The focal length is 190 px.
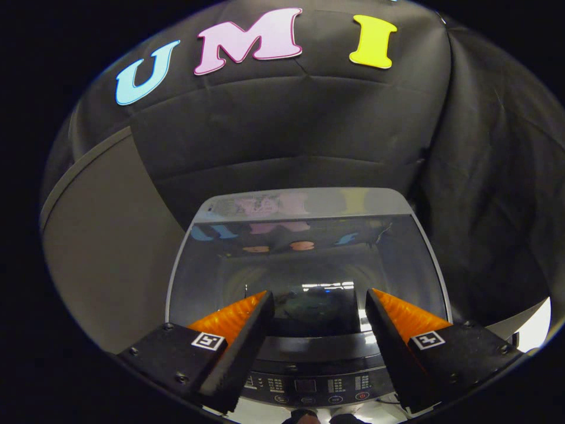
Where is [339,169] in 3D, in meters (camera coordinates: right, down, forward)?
(0.214, -0.193, 0.709)

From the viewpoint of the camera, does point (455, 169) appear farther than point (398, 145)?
No

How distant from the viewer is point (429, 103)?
0.46 metres

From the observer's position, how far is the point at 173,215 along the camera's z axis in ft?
2.83

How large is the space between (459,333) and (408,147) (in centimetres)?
79.9

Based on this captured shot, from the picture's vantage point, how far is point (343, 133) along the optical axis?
607 mm

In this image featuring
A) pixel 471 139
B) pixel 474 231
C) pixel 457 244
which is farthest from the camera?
pixel 457 244

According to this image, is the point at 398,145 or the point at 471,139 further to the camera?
the point at 398,145

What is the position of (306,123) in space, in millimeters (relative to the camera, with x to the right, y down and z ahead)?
(66, -342, 587)

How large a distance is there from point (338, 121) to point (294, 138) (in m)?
0.17

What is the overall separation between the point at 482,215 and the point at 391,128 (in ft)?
1.65

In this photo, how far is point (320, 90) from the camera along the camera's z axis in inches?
19.61

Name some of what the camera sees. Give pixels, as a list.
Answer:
- control panel (305, 386)
- top-loading washing machine (305, 202)
- grey panel (105, 247)

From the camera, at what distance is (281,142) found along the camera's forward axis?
63.7cm

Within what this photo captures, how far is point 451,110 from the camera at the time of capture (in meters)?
0.41

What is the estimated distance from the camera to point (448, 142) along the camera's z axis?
1.578ft

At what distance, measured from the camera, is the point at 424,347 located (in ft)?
0.15

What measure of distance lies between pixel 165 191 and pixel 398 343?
0.94 meters
